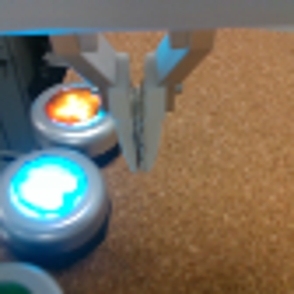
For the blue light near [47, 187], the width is 4.1 centimetres.
